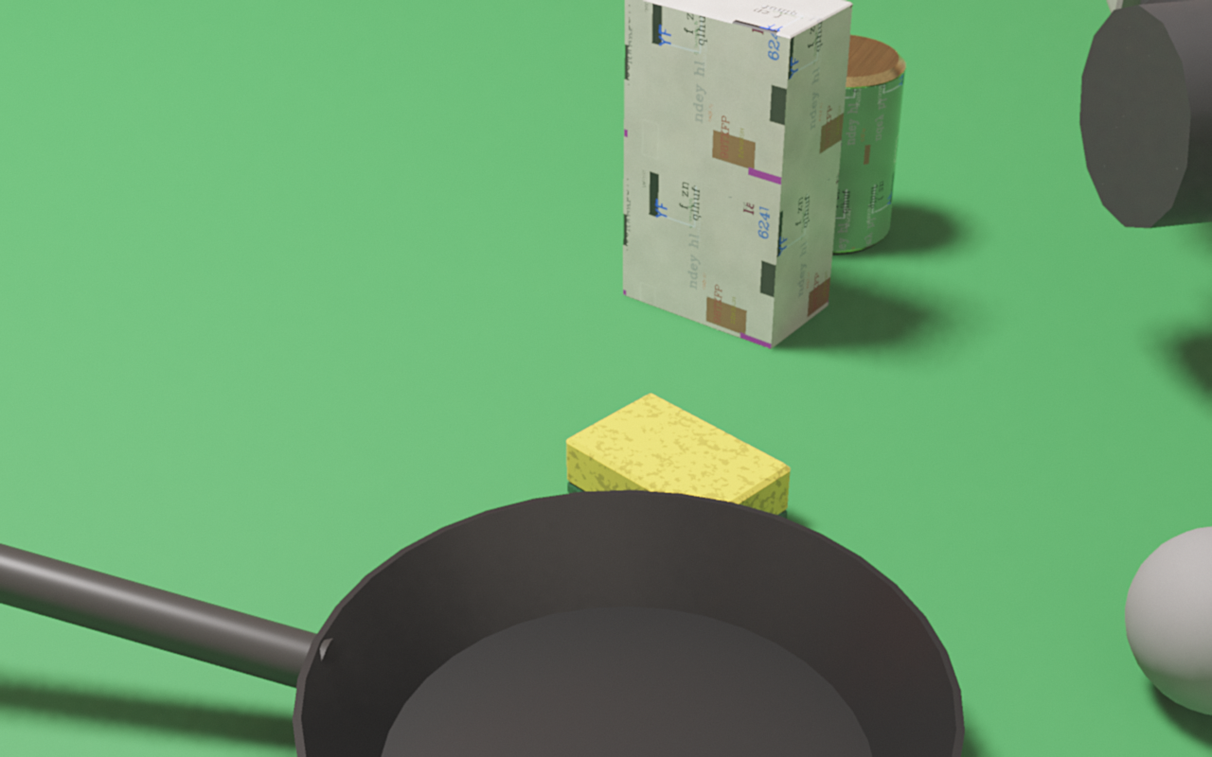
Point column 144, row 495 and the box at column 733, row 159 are 13.0 inches apart.
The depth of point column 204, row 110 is 46.1 inches.
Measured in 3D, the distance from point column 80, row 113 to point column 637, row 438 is 22.7 inches.
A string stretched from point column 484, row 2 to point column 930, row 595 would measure 30.2 inches.
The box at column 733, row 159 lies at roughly 34.0 inches from the camera.
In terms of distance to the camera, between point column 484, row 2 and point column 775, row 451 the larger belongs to point column 484, row 2.
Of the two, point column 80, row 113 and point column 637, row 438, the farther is point column 80, row 113.
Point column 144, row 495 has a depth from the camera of 31.2 inches.
